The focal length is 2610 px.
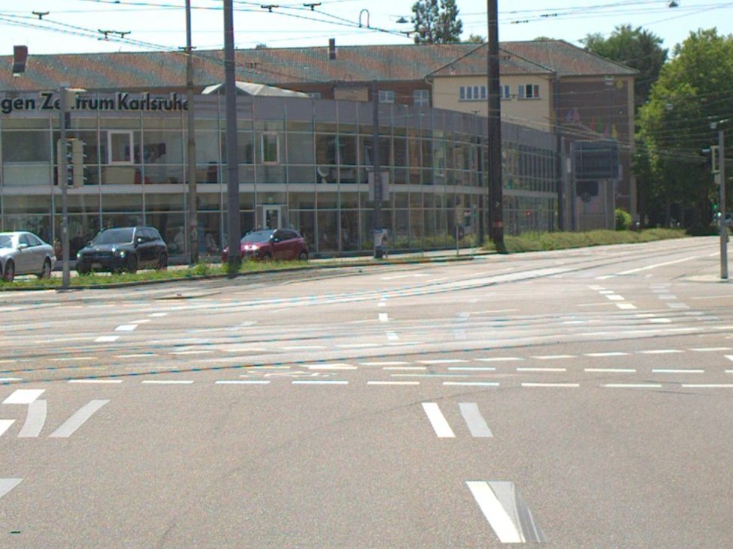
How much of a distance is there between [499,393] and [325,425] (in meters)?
3.46

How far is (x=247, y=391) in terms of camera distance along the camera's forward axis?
23036mm

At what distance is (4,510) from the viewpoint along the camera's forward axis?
14.5m

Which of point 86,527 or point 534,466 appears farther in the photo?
point 534,466

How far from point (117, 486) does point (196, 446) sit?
264 centimetres

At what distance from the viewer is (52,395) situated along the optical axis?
22.4 metres

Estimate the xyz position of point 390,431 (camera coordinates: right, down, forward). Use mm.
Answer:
(172, 1158, 19330)

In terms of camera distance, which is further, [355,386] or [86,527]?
[355,386]

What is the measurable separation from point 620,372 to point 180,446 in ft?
26.3

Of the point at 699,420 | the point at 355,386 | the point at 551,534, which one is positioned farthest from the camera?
the point at 355,386

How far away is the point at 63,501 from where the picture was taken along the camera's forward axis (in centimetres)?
1491

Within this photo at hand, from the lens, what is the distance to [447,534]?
13.5 m

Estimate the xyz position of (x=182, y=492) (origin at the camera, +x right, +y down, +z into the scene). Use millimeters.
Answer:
(-1091, 1283, 15407)

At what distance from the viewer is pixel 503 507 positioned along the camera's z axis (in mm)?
14546

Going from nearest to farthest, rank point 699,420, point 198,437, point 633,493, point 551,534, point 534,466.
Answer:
1. point 551,534
2. point 633,493
3. point 534,466
4. point 198,437
5. point 699,420

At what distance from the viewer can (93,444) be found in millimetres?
18441

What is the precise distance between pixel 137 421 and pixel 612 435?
365cm

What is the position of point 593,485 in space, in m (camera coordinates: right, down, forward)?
(1.37, 1.27, 15.90)

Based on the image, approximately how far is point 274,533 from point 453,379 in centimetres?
1113

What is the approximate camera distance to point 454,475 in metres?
16.4

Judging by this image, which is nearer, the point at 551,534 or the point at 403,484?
the point at 551,534

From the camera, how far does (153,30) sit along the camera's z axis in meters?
56.0

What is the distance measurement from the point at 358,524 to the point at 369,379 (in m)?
10.6
